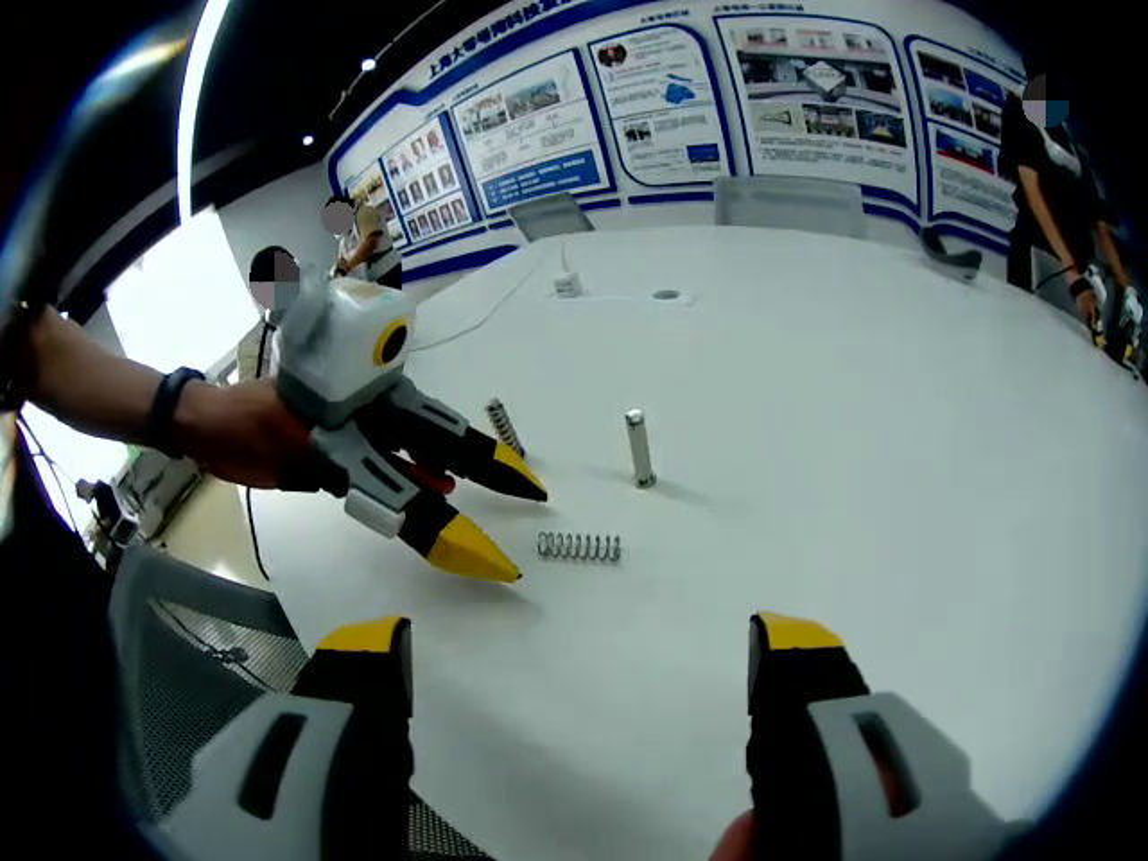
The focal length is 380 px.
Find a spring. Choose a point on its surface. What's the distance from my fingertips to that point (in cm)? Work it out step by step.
Where the fingertips would meet: pixel (592, 616), depth ≈ 12.5 cm
Spring: pixel (556, 546), depth ≈ 23.2 cm
Ahead = object depth - fingertip depth = 23.2 - 12.5 = 10.7 cm
Right of the fingertips ≈ -1.9 cm
Down from the fingertips ≈ 0.2 cm
Straight-line distance = √(ahead² + right² + down²) = √(10.7² + (-1.9)² + 0.2²) = 10.9 cm
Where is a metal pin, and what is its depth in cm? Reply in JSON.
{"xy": [635, 422], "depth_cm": 22.5}
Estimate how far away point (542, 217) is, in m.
1.500
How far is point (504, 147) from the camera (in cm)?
203.7
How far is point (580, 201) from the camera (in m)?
2.134
